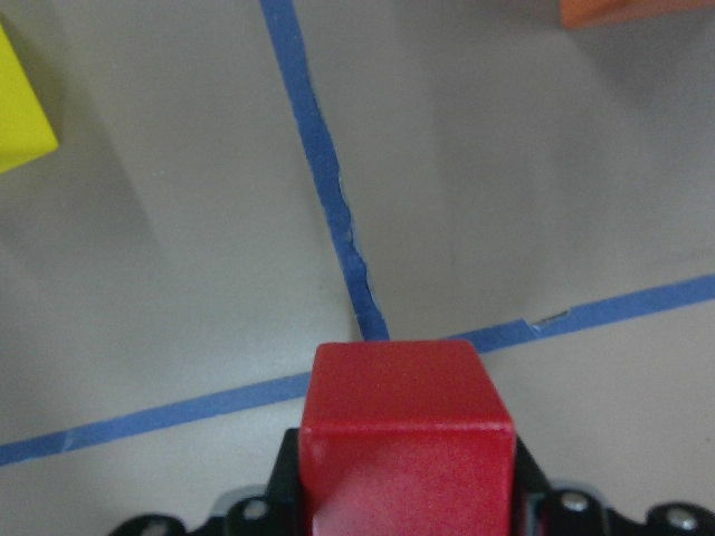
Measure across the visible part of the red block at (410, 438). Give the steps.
Physical size ~ 5.0 cm
Opposite edges: (299, 438), (515, 438)
Size in the image = 515 - 299 = 216 px
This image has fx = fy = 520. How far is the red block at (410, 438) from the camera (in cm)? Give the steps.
Depth = focal length * physical size / size in the image = 520 * 5.0 / 216 = 12.0 cm
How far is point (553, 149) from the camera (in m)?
0.17
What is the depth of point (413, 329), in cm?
19.3
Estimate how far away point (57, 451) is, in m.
0.22
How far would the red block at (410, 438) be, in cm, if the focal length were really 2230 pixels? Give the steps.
Depth = focal length * physical size / size in the image = 2230 * 5.0 / 216 = 51.6 cm
